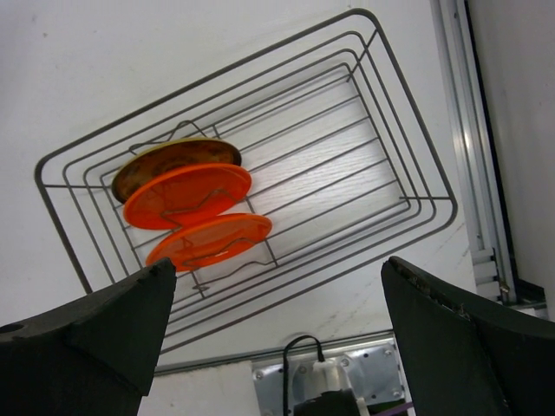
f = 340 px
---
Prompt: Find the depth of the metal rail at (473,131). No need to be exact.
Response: about 47 centimeters

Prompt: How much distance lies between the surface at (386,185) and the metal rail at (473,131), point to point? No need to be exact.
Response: about 15 centimeters

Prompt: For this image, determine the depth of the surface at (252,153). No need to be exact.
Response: about 46 centimeters

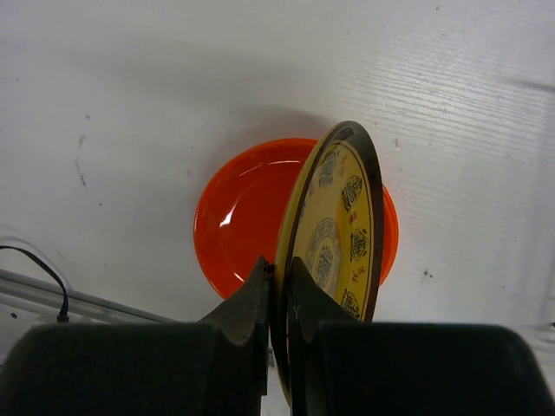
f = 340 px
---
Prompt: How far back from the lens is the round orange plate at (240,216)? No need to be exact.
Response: about 27 centimeters

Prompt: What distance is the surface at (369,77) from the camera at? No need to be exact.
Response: about 23 centimeters

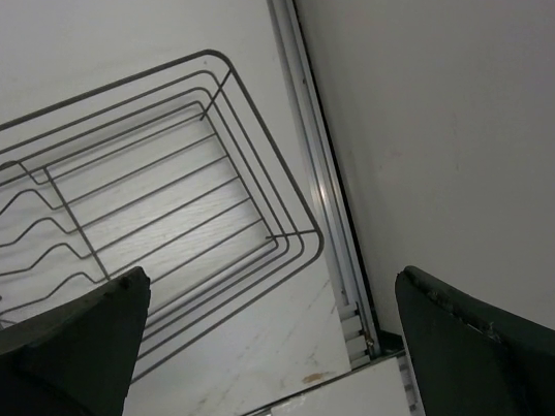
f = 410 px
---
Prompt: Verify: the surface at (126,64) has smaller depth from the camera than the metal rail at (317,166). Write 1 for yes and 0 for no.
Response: 1

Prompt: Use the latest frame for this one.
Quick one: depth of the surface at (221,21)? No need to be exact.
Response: about 55 centimeters

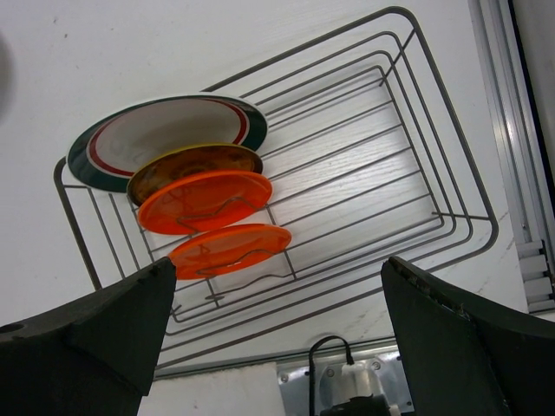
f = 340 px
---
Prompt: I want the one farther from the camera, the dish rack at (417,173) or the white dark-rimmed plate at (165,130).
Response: the dish rack

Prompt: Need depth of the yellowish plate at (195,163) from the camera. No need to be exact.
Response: about 34 centimeters

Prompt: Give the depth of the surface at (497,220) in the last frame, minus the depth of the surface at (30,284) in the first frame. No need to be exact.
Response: -7 centimeters

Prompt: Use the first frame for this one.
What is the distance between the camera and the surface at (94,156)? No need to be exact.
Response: about 47 centimeters

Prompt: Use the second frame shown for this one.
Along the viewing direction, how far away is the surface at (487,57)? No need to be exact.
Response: about 22 centimeters

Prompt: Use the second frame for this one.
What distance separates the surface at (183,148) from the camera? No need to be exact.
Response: about 26 centimeters

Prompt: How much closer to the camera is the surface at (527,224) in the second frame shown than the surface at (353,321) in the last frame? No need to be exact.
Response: 19 centimeters

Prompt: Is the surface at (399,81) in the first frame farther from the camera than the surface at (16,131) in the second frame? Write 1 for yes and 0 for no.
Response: 1

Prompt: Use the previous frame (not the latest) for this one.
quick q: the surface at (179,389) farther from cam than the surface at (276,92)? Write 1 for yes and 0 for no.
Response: 0

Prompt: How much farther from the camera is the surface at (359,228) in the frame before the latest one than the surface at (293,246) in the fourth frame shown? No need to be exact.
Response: 16 centimeters

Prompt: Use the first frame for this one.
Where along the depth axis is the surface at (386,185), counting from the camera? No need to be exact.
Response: about 46 centimeters

